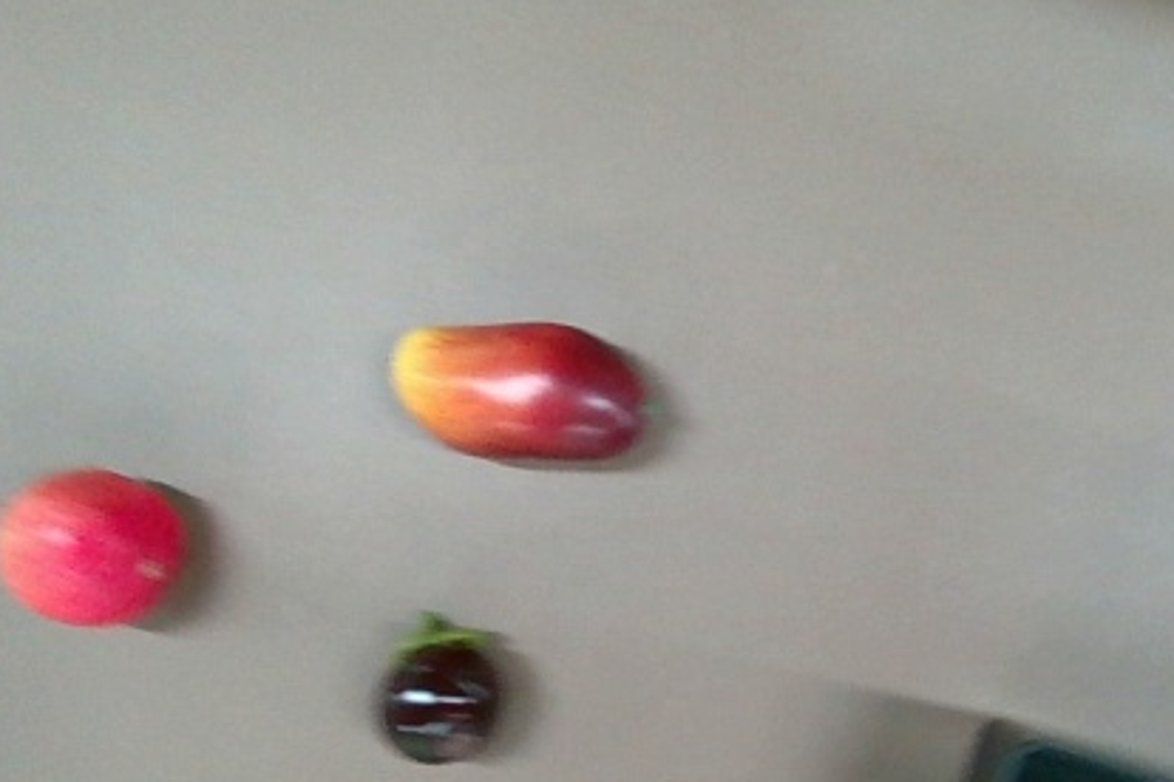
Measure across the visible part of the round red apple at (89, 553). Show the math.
Physical size ~ 7.3 cm
Edges: (89, 471), (89, 624)
Size in the image = 624 - 471 = 153 px
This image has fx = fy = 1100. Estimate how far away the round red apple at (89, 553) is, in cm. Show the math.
Depth = focal length * physical size / size in the image = 1100 * 7.3 / 153 = 52.5 cm
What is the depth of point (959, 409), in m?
0.531
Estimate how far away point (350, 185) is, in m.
0.554
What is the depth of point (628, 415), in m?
0.505
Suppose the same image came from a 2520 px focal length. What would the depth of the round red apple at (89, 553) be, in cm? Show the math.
Depth = focal length * physical size / size in the image = 2520 * 7.3 / 153 = 120.2 cm
